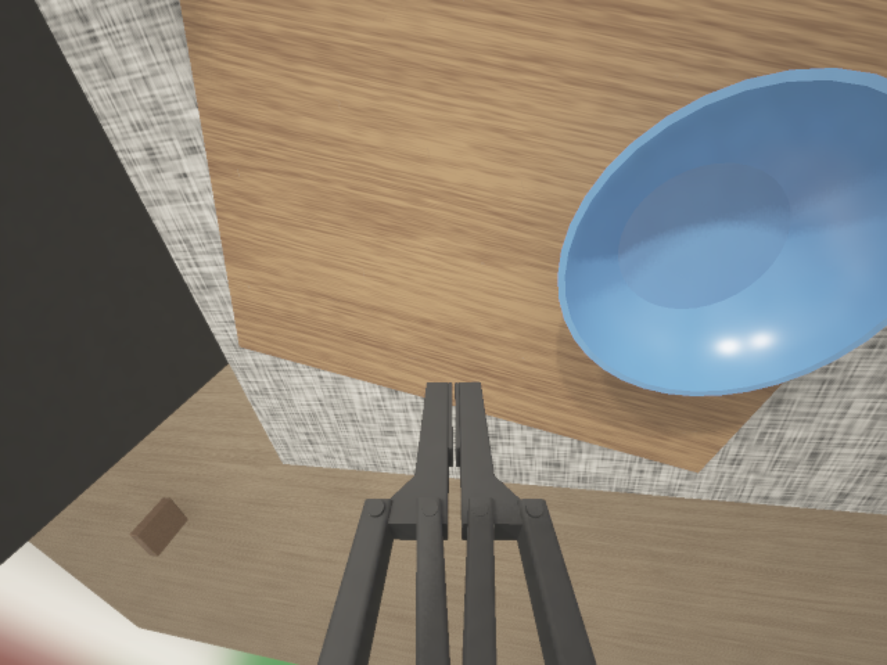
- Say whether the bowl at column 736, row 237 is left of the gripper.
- No.
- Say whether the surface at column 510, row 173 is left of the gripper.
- No.
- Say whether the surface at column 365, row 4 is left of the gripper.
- Yes.
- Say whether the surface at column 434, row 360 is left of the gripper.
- Yes.
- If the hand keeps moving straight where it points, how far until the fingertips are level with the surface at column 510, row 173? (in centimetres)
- ~9.1 centimetres.
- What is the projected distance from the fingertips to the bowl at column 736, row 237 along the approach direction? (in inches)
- ~2.5 inches.
